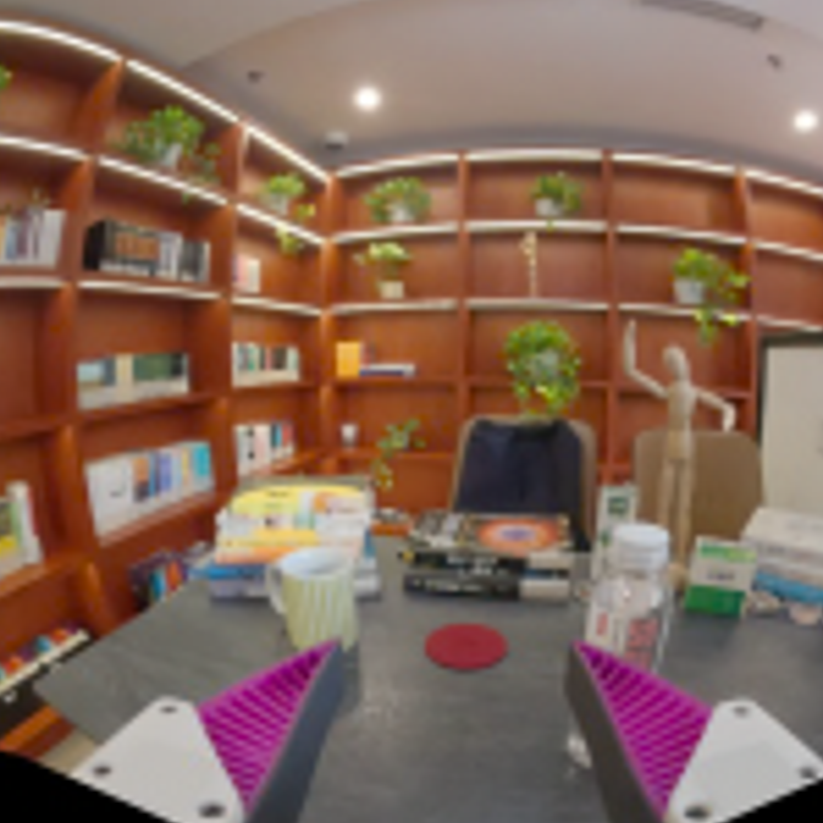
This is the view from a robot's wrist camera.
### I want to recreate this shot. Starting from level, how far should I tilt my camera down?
5 degrees

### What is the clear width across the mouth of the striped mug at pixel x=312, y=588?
2.9 inches

